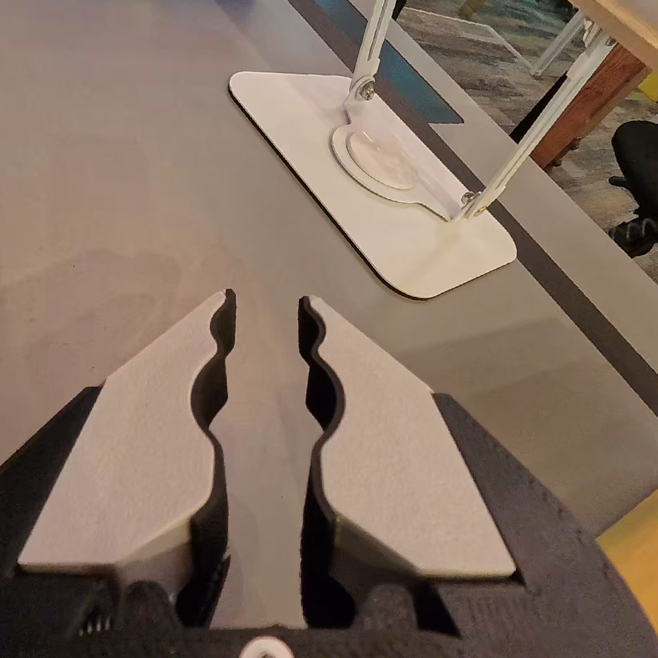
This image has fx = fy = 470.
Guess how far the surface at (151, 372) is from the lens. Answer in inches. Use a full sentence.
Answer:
The depth of the surface at (151, 372) is 3.7 inches.
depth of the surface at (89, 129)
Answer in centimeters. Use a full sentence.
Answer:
The range from the camera to the surface at (89, 129) is 25.4 centimeters.
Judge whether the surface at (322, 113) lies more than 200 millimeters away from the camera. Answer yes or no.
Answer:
yes
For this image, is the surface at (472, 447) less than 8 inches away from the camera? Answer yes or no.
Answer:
yes
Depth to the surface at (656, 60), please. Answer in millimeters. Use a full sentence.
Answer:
The surface at (656, 60) is at a depth of 224 millimeters.
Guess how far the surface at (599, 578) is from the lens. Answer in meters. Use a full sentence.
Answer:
The surface at (599, 578) has a depth from the camera of 0.067 meters.
